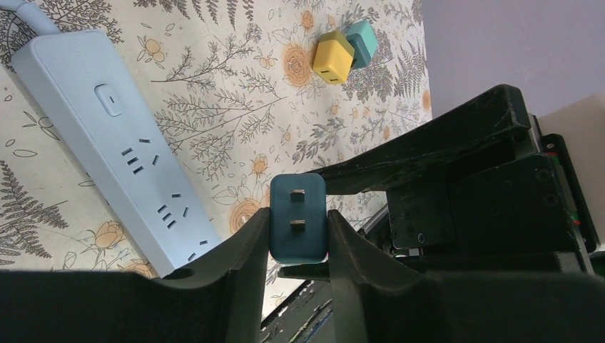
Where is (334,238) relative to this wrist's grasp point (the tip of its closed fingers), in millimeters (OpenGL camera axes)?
(13, -3, 43)

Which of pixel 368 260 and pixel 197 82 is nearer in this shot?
pixel 368 260

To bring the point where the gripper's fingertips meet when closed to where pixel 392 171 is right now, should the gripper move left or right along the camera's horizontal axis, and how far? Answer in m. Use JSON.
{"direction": "right", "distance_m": 0.049}

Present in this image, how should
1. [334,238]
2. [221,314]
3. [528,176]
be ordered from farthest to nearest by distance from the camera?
[528,176] > [334,238] > [221,314]

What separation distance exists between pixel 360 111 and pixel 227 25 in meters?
0.22

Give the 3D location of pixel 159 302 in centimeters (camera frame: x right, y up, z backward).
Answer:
(-1.7, -1.5, -3.7)

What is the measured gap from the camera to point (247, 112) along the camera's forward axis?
28.7 centimetres

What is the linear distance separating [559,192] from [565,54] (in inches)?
22.11

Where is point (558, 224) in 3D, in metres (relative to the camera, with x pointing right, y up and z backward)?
(0.097, -0.019, -0.116)

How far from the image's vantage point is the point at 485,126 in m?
0.13

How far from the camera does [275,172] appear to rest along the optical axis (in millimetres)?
317

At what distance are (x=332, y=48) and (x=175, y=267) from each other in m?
0.27

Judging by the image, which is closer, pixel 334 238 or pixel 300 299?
pixel 334 238

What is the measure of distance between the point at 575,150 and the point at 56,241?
0.908 ft

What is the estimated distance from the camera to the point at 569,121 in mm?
130

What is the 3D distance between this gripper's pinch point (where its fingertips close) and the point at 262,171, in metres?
0.16

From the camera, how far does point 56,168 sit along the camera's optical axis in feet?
0.60

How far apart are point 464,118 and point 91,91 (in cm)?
19.3

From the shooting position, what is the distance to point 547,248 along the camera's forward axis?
4.65 inches

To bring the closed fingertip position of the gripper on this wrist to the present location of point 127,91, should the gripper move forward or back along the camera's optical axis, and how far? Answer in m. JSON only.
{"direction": "forward", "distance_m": 0.036}

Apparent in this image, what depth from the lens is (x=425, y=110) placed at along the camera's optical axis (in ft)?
1.97

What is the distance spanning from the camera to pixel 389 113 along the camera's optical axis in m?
0.49

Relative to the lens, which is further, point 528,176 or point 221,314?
point 528,176

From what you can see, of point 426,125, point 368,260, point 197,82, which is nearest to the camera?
point 368,260

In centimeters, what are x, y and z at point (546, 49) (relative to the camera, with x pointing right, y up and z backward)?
(41.7, 21.5, -52.2)

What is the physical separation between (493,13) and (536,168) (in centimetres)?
56.7

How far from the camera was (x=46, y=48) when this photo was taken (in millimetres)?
151
